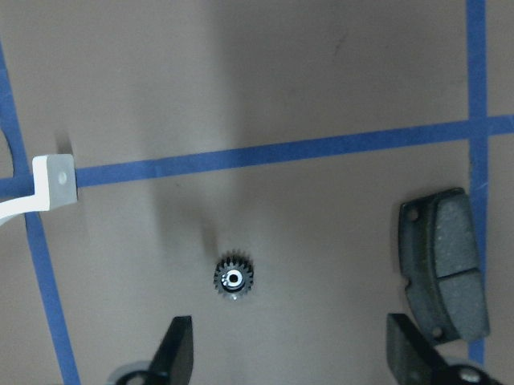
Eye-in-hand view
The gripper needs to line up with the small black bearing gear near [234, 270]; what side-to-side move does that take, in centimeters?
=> 2.6 cm to the left or so.
